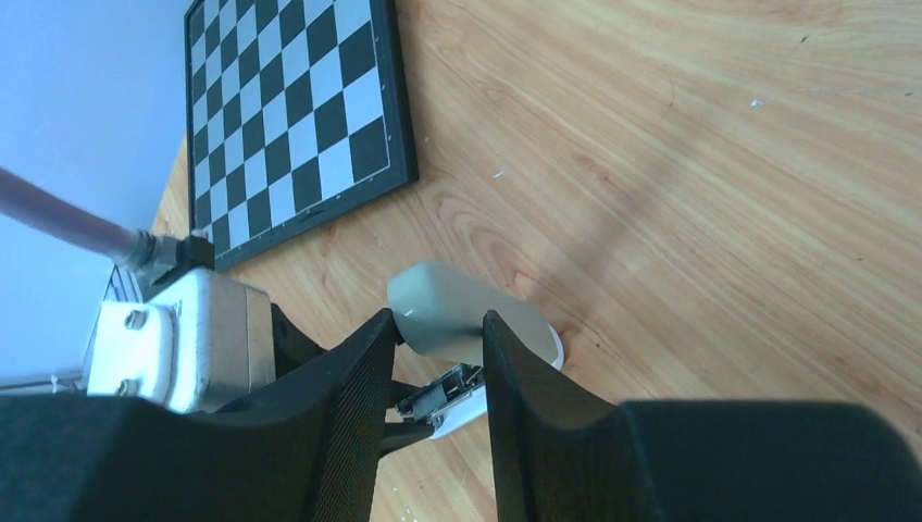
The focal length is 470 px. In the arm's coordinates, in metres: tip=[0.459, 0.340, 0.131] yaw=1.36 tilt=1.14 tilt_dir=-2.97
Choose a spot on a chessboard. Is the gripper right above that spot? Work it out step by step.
Chessboard: pixel (302, 151)
Going straight down, the gripper lands at: (438, 319)
Gap right in the image ~ -0.207 m
Gap up in the image ~ 0.128 m
Image right, in the arm's axes = (cos(yaw), sin(yaw)) = (cos(1.36), sin(1.36)) = (0.209, 0.978)
Image up, in the arm's axes = (-sin(yaw), cos(yaw)) = (-0.978, 0.209)
Move = gap right * image right + gap up * image up = -0.207 * (0.209, 0.978) + 0.128 * (-0.978, 0.209) = (-0.168, -0.176) m
New position = tip + move = (0.459, 0.340) + (-0.168, -0.176) = (0.291, 0.164) m
Distance to move = sqrt((-0.168)**2 + (-0.176)**2) = 0.243 m
Lined up (within 0.02 m)? 0.243 >= 0.02, so no
